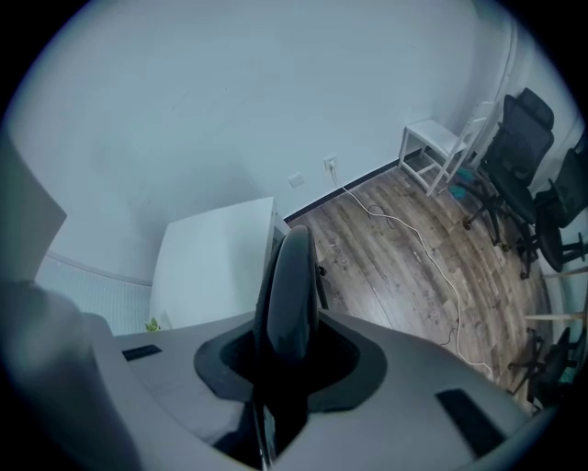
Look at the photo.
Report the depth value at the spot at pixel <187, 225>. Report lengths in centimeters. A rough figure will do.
Its depth is about 45 centimeters.
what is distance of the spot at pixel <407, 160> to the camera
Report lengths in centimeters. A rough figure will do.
It's 102 centimeters away.
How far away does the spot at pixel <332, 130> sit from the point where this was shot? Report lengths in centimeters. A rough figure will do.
The spot at pixel <332, 130> sits about 63 centimeters away.
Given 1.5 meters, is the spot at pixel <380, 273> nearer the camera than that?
yes
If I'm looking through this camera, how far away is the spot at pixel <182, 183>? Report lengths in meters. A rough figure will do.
0.55 meters.
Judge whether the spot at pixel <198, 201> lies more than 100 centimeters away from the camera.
no
